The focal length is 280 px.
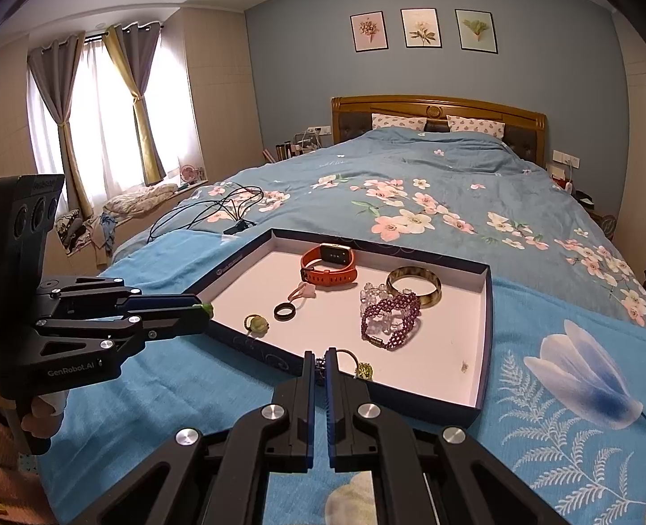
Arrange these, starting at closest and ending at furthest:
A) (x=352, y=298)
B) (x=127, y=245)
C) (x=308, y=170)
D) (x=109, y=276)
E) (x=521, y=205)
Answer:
(x=352, y=298)
(x=109, y=276)
(x=521, y=205)
(x=127, y=245)
(x=308, y=170)

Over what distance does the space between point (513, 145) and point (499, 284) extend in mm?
1936

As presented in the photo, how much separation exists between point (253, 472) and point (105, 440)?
22.3 centimetres

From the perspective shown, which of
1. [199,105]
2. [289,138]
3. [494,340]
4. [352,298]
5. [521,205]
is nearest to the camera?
[494,340]

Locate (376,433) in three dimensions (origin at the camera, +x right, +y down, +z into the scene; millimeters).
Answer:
(16, 48, 66)

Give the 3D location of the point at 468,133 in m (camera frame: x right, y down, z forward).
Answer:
(0.996, -0.917, 1.557)

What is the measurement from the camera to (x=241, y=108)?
2.486 m

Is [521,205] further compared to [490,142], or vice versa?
[490,142]

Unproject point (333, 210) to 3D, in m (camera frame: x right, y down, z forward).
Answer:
(0.023, -0.121, 0.631)

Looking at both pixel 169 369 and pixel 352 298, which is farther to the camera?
pixel 352 298

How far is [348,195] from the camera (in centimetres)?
69.3

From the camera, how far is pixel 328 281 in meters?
0.306

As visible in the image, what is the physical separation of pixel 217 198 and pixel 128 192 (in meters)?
1.643

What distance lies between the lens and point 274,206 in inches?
36.49

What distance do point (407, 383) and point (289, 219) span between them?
50.8cm

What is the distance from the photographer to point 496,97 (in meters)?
1.516

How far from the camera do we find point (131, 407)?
7.00 inches

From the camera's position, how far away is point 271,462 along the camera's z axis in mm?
61

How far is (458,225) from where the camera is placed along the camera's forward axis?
61.1cm

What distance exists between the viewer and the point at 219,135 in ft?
7.726

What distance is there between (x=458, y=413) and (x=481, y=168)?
1.532 m

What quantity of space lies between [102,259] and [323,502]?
2.242 m

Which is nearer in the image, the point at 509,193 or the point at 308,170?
the point at 509,193
